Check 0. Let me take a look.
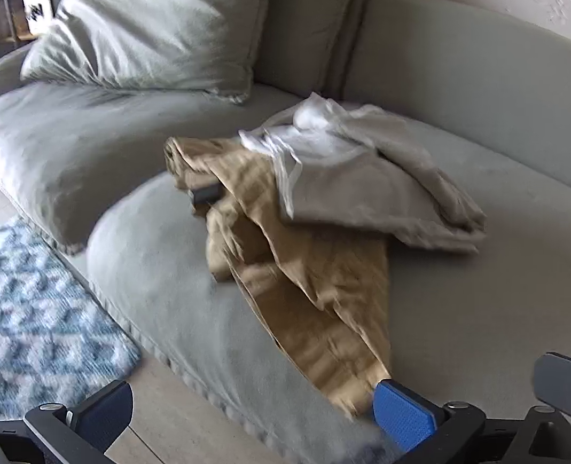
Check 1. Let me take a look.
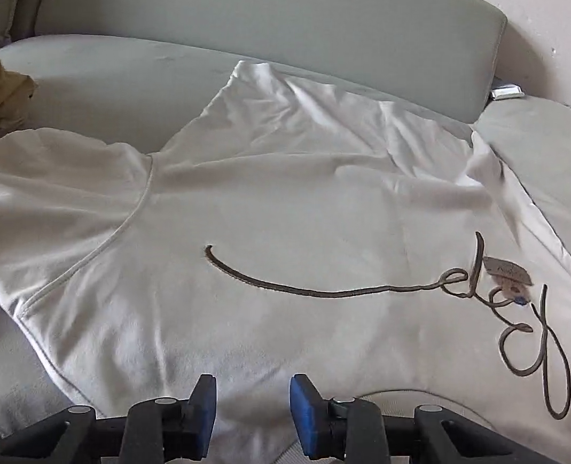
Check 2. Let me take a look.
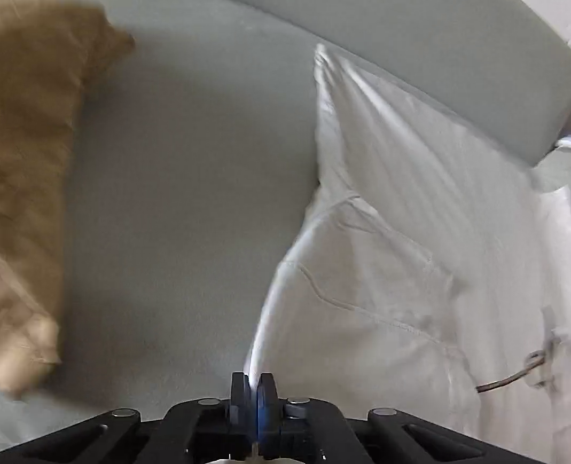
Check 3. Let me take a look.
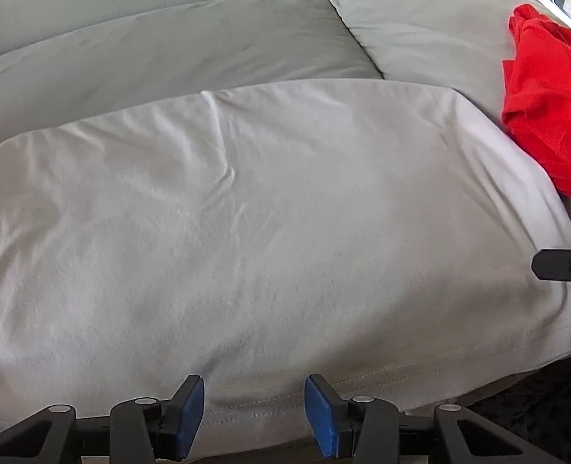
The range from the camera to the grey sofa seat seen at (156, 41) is 41.9 cm.
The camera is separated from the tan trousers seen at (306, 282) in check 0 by 29.5 cm.
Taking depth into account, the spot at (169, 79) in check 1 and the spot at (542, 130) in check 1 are 56.1 cm apart.
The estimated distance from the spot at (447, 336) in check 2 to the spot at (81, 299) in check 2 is 20.3 cm.
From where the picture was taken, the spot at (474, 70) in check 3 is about 32.4 cm away.
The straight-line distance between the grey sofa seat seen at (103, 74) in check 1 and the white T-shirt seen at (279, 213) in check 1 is 32.8 cm.
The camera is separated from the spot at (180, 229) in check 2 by 20.5 cm.
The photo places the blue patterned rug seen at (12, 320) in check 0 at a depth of 75.1 cm.
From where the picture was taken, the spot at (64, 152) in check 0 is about 58.8 cm away.
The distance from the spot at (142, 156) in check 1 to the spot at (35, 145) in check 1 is 8.8 cm.
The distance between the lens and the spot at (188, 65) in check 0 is 79.0 cm.
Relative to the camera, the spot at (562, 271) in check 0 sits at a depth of 39.2 cm.
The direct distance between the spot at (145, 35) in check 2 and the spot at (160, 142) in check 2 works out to 17.6 cm.
